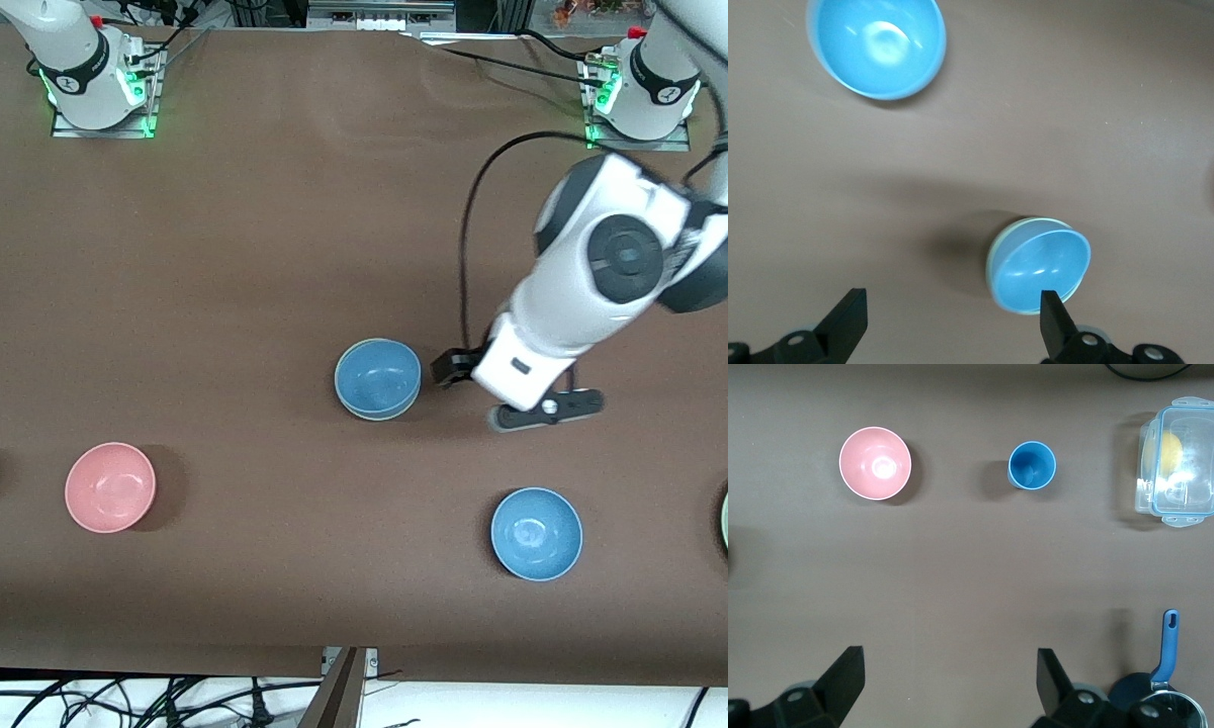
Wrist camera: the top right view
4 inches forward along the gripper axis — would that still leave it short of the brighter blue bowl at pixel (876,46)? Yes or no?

Yes.

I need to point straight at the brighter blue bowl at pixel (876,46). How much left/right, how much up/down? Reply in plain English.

Needs 4.1 inches left and 8.3 inches up to point at the brighter blue bowl at pixel (876,46).

